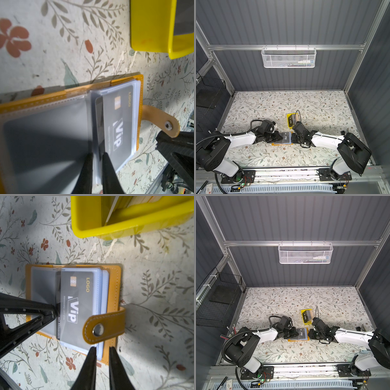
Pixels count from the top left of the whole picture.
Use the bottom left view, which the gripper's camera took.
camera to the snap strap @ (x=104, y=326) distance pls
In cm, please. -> 8.4
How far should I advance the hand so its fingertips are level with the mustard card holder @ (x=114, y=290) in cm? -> 4.0
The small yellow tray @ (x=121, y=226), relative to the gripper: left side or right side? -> right
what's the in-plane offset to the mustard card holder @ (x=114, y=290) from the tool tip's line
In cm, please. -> right: 1.4, up: 3.7
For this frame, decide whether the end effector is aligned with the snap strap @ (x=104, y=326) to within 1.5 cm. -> no
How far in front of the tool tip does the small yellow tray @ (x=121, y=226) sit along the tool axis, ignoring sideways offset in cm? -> 2.0
